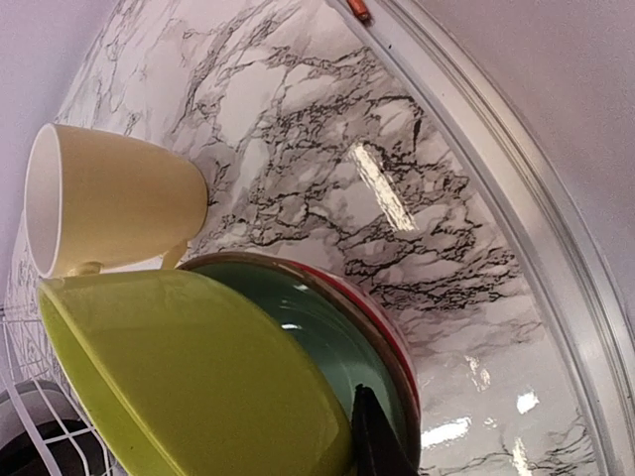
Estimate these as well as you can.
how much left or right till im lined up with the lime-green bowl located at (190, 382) Roughly 0.024 meters to the left.
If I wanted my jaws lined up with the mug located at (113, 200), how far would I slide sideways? Roughly 0.094 meters to the left for the mug located at (113, 200).
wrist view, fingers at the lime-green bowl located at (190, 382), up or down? Up, in the image.
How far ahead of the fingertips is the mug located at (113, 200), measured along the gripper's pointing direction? Looks like 0.077 meters.
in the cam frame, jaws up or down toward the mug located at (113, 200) That's a move up.
